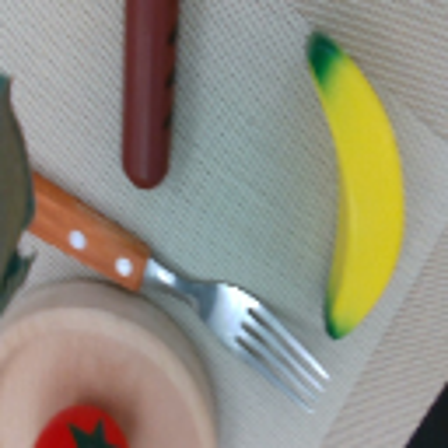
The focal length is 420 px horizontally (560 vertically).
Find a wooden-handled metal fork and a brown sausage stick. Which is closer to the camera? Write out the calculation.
Wooden-handled metal fork: at (176, 288), depth ≈ 19.5 cm
Brown sausage stick: at (148, 89), depth ≈ 16.1 cm
Compare the depths: 16.1 < 19.5
Closer to the camera: brown sausage stick
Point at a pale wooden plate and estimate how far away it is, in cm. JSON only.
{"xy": [106, 358], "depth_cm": 19.2}
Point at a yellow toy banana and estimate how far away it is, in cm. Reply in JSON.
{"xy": [362, 183], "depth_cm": 16.5}
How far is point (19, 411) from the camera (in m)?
0.205
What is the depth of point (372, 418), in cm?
21.4
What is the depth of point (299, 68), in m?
0.168
